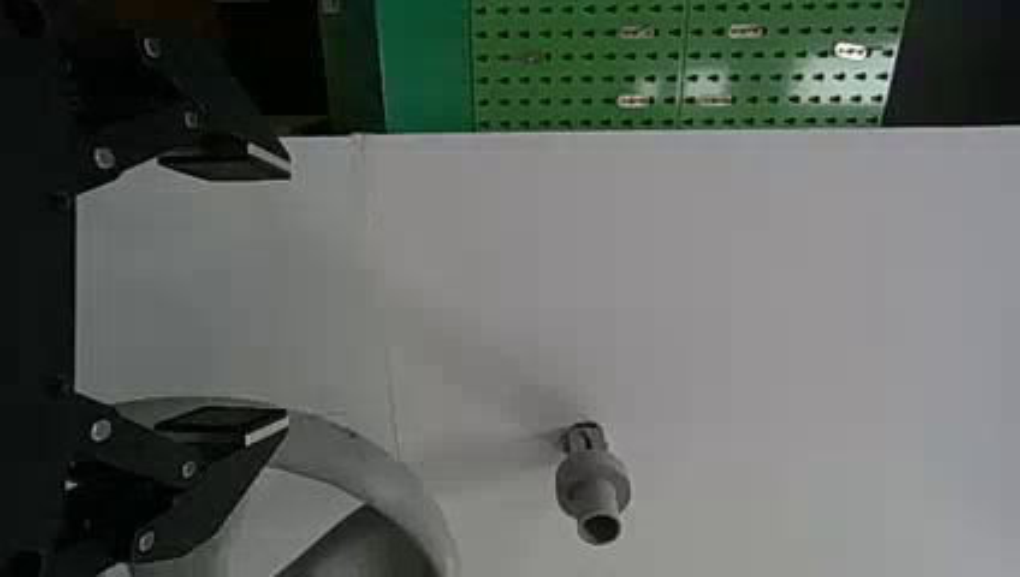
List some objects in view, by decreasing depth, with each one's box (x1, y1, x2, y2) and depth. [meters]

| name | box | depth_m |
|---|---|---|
| green perforated panel | [472, 0, 688, 130] | 0.784 |
| green perforated panel | [681, 0, 907, 127] | 0.765 |
| gray plastic nozzle | [556, 423, 630, 546] | 0.449 |

